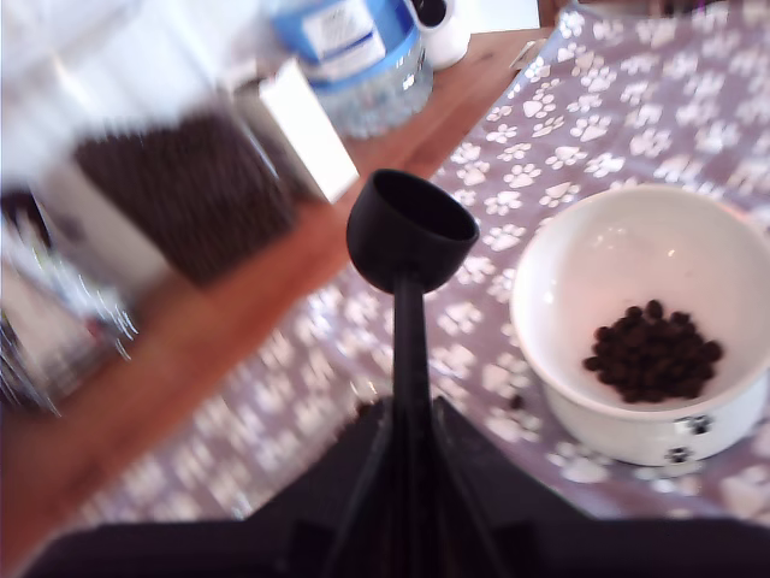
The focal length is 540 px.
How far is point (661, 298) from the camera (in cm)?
32.0
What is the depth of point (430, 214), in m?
0.207
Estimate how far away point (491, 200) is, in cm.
47.0
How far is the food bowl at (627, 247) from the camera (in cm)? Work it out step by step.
Physical span ≈ 15.6 cm
Edge pixels: (640, 186), (640, 464)
Span in the image = 464 - 186 = 278 px
Distance from the camera = focal length × physical span / span in the image = 540 × 15.6 / 278 = 30.3 cm
